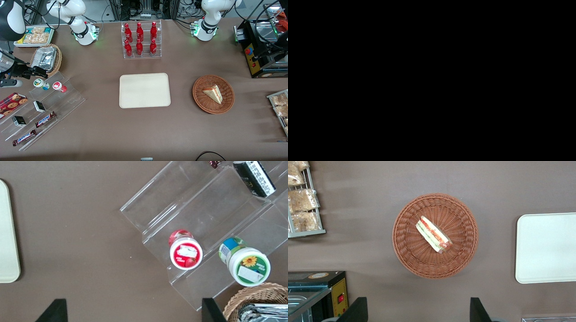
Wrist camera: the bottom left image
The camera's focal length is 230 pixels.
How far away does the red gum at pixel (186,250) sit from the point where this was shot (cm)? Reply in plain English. Depth: 38.4 cm.
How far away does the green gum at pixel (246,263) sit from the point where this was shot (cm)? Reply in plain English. Depth: 32.1 cm.
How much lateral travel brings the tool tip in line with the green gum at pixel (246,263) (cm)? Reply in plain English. Approximately 14.3 cm right.
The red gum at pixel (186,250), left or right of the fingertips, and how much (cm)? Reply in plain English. Maybe 6.9 cm right.
